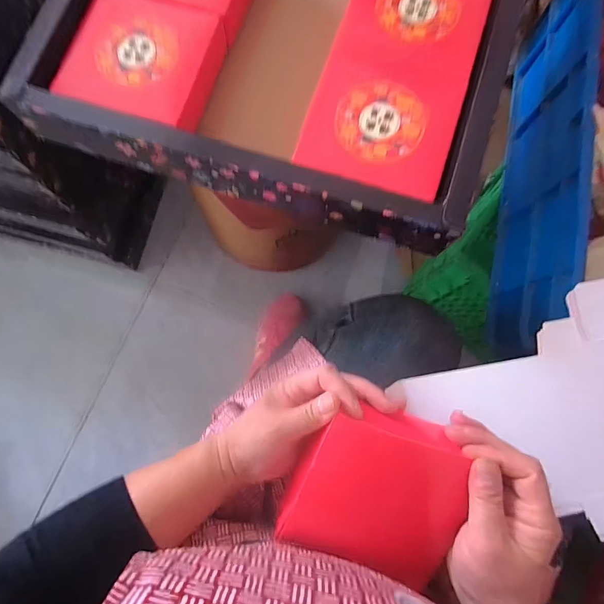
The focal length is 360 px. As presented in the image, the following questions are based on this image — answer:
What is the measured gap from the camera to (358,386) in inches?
11.22

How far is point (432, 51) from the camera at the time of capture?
355 millimetres

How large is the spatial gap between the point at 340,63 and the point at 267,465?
35.7 centimetres

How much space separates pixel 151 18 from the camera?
35.5 centimetres

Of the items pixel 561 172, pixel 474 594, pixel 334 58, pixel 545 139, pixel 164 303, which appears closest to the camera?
pixel 474 594

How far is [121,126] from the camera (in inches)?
12.09

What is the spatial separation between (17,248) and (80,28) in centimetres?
64.2

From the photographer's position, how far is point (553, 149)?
0.448 m

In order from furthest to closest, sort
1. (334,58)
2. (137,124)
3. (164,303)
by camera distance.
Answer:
(164,303) → (334,58) → (137,124)

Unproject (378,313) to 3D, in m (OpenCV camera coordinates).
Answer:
(0.074, 0.012, 0.365)

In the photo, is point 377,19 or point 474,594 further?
point 377,19

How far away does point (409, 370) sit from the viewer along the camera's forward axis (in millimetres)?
335

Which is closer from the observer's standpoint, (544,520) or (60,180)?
(544,520)

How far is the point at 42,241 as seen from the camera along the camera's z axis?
0.716 m

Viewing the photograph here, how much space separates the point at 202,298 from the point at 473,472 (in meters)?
0.629

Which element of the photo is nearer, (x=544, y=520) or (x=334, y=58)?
(x=544, y=520)

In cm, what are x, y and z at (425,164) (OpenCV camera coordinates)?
(10.5, -11.9, 32.8)

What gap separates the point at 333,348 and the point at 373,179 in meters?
0.161

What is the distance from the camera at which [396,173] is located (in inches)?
12.81

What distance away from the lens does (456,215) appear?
30.3 cm

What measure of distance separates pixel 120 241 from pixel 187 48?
0.436 metres

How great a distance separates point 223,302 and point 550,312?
1.882 feet

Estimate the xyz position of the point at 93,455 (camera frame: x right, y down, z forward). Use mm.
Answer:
(-416, 306, 679)
